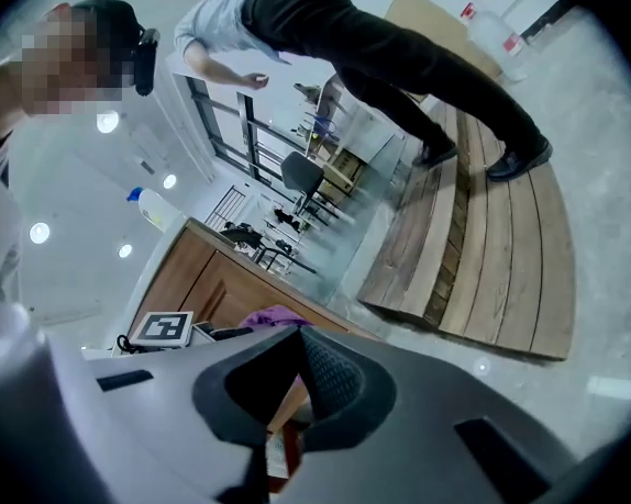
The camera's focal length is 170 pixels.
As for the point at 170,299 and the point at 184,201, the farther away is the point at 184,201.
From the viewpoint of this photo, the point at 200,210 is 5.14 m away.
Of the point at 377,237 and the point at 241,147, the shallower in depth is the point at 377,237.
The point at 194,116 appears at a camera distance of 2.99 m.
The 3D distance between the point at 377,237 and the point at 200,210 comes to 6.41 m.
